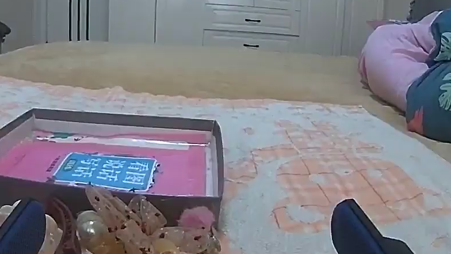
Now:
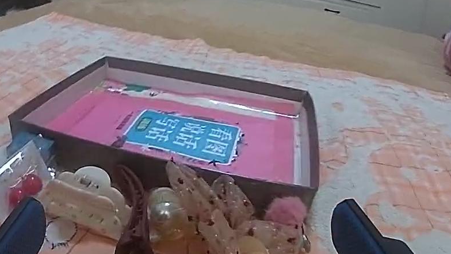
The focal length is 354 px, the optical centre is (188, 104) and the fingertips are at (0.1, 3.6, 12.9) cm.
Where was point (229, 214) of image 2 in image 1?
[143, 224]
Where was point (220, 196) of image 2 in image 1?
[135, 210]
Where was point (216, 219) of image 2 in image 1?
[129, 225]
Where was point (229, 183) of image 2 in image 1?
[142, 200]
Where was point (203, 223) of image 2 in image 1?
[119, 230]
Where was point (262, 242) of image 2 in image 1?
[173, 242]
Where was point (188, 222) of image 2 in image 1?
[109, 233]
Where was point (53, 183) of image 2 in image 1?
out of view
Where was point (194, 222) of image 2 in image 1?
[113, 233]
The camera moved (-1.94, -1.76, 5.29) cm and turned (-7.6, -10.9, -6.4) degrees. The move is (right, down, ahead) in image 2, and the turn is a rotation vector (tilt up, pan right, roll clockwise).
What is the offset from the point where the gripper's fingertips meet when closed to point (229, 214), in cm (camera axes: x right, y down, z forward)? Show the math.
In image 1: (143, 224)
Lens distortion: small
Without the rotation = (143, 224) rotated by (7.6, 10.9, 6.4) degrees = (201, 171)
Parallax in y = 171 - 214 = -43 px
Pixels from centre = 171 - 104 = 67 px
Depth = (focal length * move down - pixels from centre * move ahead) / parallax = (354 * (-1.76) - 67 * 5.29) / (-43) = (-623.04 - 354.43) / (-43) = -977.47 / (-43) = 22.7 cm
Right of the camera ~ 2.7 cm
Down from the camera ~ 7.3 cm
From the fingertips = (right, down, depth) - fingertips = (2.7, 7.3, 22.7) - (0.1, 3.6, 12.9) = (2.6, 3.7, 9.8) cm
Between the fingers? no
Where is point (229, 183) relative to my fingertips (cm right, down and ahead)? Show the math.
In image 1: (142, 200)
Lens distortion: small
Without the rotation = (142, 200) rotated by (7.6, 10.9, 6.4) degrees = (202, 149)
Parallax in y = 149 - 183 = -34 px
Pixels from centre = 149 - 104 = 45 px
Depth = (focal length * move down - pixels from centre * move ahead) / parallax = (354 * (-1.76) - 45 * 5.29) / (-34) = (-623.04 - 238.05) / (-34) = -861.09 / (-34) = 25.3 cm
Right of the camera ~ 3.0 cm
Down from the camera ~ 5.8 cm
From the fingertips = (right, down, depth) - fingertips = (3.0, 5.8, 25.3) - (0.1, 3.6, 12.9) = (2.9, 2.2, 12.4) cm
Between the fingers? no
